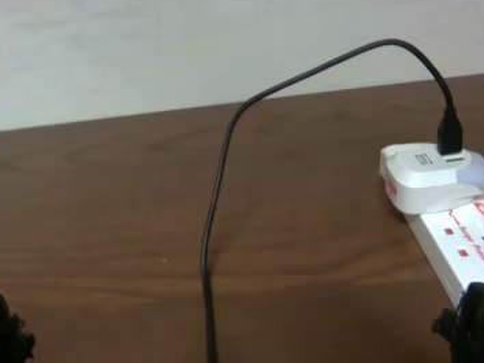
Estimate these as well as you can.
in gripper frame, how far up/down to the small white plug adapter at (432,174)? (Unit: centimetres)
For the arm to point straight at the small white plug adapter at (432,174), its up/down shift in the tool frame is 6.4 centimetres down.
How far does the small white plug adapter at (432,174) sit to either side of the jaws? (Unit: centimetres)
Roughly 14.7 centimetres to the right for the small white plug adapter at (432,174).
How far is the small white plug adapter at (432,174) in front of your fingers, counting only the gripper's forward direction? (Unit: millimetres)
216 millimetres forward.
